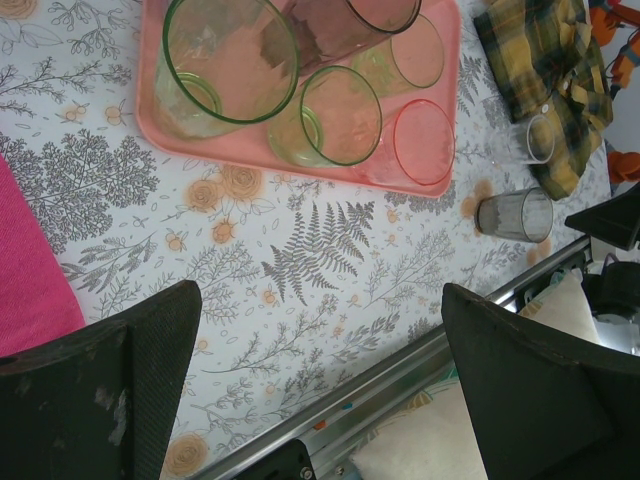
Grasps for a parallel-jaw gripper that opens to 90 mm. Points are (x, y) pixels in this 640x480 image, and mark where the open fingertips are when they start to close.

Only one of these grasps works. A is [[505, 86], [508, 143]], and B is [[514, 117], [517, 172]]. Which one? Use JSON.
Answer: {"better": "B", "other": "finger_hits_object"}

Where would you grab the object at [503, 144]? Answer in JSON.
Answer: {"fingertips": [[512, 116], [518, 173]]}

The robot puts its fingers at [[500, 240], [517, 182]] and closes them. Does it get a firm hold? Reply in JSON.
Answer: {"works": true}

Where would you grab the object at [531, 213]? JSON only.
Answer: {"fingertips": [[514, 182], [514, 248]]}

